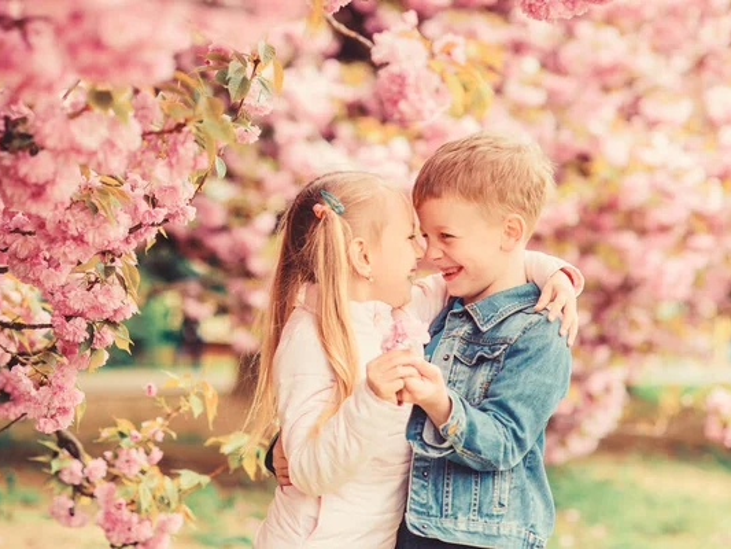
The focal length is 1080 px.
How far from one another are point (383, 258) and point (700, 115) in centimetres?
529

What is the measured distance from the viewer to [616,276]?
273 inches

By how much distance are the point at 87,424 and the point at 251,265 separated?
336cm

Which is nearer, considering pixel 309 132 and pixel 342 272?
pixel 342 272

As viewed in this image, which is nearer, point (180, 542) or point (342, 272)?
point (342, 272)

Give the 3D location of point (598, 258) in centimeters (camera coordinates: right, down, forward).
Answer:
(148, -10, 684)

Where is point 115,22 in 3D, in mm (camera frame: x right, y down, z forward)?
(-311, -313, 1352)

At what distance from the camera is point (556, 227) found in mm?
6519

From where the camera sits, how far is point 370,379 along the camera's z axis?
2.03 metres

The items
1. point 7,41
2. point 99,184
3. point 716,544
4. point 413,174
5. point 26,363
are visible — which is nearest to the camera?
point 7,41

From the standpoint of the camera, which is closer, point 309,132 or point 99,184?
point 99,184

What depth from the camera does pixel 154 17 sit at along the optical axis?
138 centimetres

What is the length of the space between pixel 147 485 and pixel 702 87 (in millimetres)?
5195

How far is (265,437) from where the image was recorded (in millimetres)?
3756

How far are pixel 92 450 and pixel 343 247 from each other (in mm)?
5892

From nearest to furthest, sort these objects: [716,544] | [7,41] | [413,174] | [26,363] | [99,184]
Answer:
[7,41]
[99,184]
[26,363]
[413,174]
[716,544]

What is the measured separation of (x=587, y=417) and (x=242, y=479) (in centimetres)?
250

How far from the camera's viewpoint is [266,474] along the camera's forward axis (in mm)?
3064

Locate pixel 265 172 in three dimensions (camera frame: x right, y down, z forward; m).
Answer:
(-0.60, -0.61, 6.50)

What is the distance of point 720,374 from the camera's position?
12573 millimetres

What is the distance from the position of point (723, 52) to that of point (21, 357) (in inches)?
235

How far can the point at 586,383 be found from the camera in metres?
7.22

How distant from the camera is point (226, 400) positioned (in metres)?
9.78
